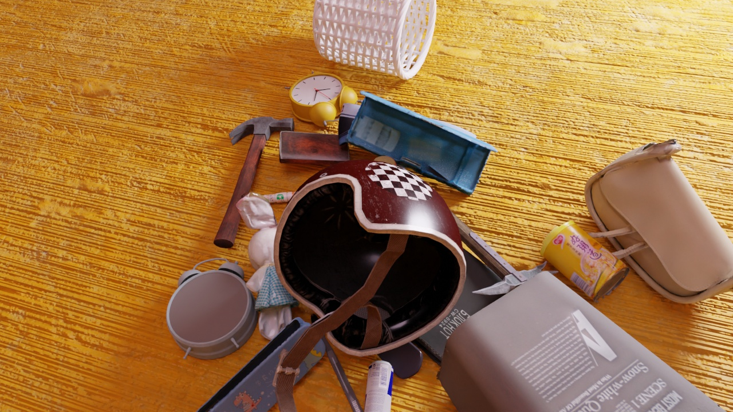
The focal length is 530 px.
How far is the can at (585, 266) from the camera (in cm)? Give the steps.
Edge pixels: (551, 230), (616, 287)
Real size across the line of sight ≈ 12.2 cm
Size in pixels = √((616 − 551)² + (287 − 230)²) = 86 px
Depth = focal length × real size / size in pixels = 530 × 12.2 / 86 = 75.2 cm
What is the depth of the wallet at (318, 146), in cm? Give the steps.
Edge pixels: (279, 146), (348, 151)
Real size across the line of sight ≈ 12.5 cm
Size in pixels = √((348 − 279)² + (151 − 146)²) = 69 px
Depth = focal length × real size / size in pixels = 530 × 12.5 / 69 = 96.0 cm
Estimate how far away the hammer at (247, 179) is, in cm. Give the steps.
Edge pixels: (285, 118), (217, 246)
Real size across the line of sight ≈ 25.3 cm
Size in pixels = √((285 − 217)² + (246 − 118)²) = 145 px
Depth = focal length × real size / size in pixels = 530 × 25.3 / 145 = 92.5 cm
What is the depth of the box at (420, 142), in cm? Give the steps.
Edge pixels: (355, 115), (483, 169)
Real size across the line of sight ≈ 22.0 cm
Size in pixels = √((483 − 355)² + (169 − 115)²) = 139 px
Depth = focal length × real size / size in pixels = 530 × 22.0 / 139 = 83.9 cm
